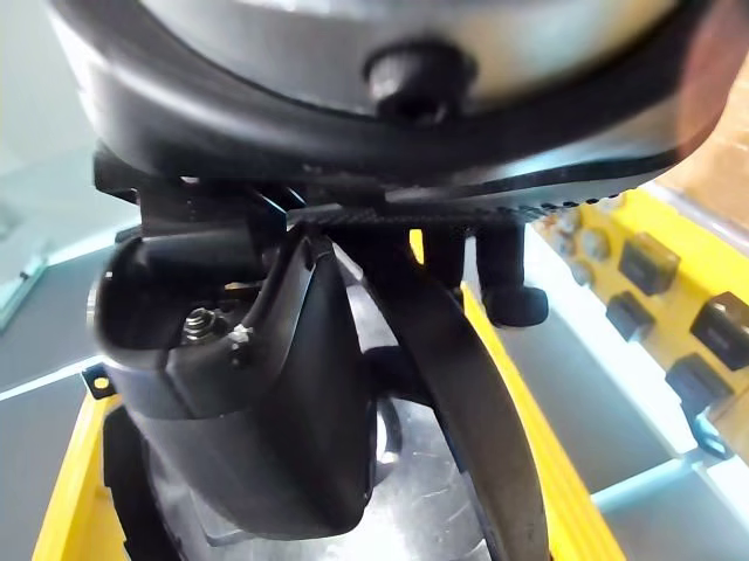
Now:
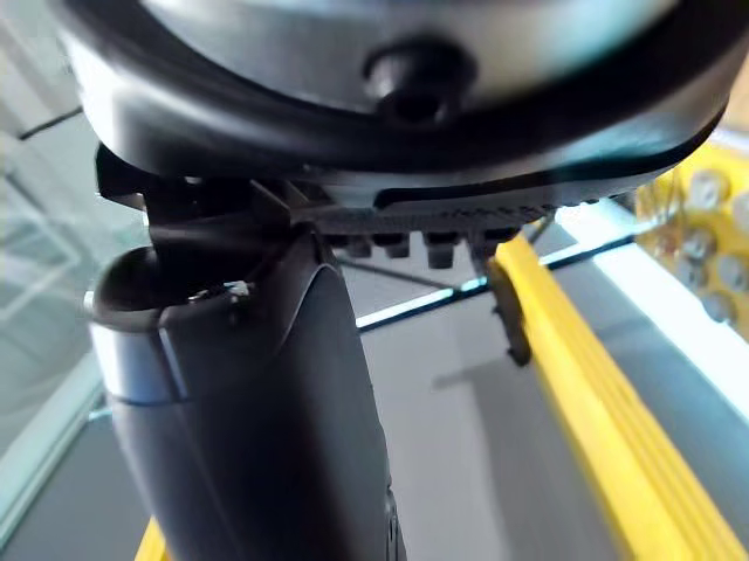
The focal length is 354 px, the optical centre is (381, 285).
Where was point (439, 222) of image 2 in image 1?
on the gripper
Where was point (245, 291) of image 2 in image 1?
moved
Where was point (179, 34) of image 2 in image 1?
on the gripper
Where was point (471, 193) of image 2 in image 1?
on the gripper
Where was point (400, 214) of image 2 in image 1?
on the gripper
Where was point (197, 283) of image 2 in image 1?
on the gripper
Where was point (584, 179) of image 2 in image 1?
on the gripper
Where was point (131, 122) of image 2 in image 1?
on the gripper
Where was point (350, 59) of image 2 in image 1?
on the gripper
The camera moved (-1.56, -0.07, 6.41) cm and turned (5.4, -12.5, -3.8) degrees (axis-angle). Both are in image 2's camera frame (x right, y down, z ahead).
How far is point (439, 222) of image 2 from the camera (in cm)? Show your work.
Same point in image 1: it moves with the camera, so can't triangulate
Depth by eye ≈ 8.2 cm
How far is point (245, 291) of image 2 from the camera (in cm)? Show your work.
Same point in image 1: it moved, so can't triangulate
Depth by eye ≈ 5.5 cm
